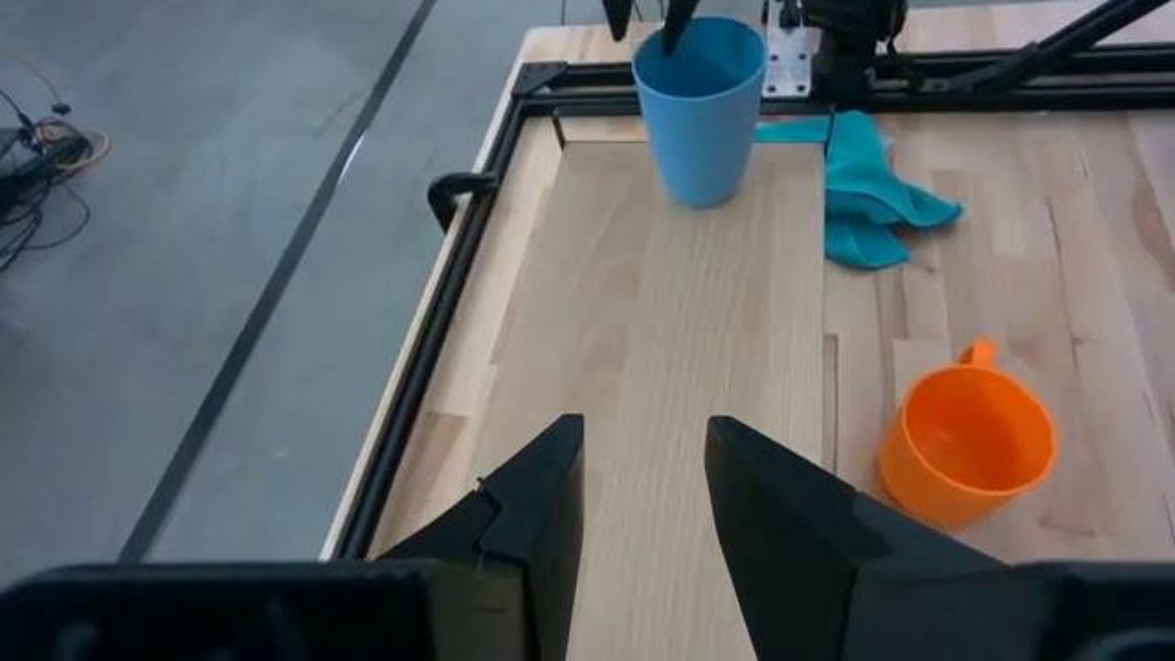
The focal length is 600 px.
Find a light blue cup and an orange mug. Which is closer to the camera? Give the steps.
Light blue cup: pixel (704, 72), depth: about 38.4 cm
Orange mug: pixel (968, 448), depth: about 42.2 cm
Depths: 38.4 < 42.2
Closer to the camera: light blue cup
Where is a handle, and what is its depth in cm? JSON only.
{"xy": [981, 355], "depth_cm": 39.9}
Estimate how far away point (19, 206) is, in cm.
233.2
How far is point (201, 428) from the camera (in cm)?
162.1
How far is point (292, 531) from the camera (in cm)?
140.7
